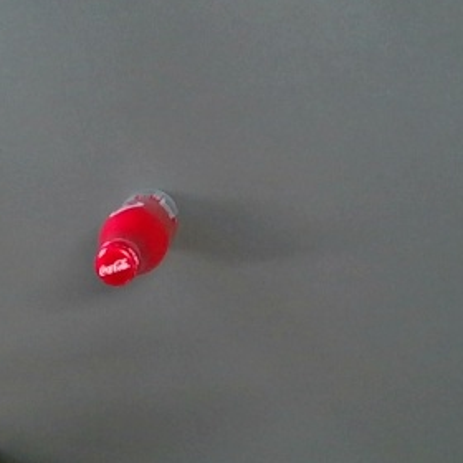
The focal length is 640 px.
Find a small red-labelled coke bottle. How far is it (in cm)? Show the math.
Pixel: (136, 235)
Endpoints: (111, 214), (160, 263)
Size in pixels = sqrt((160 - 111)**2 + (263 - 214)**2) = 69 px
Actual size ~ 5.1 cm
Depth = focal length * actual size / size in pixels = 640 * 5.1 / 69 = 47.3 cm
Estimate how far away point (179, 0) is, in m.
0.516
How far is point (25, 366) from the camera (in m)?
0.615
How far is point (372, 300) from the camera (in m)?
0.581
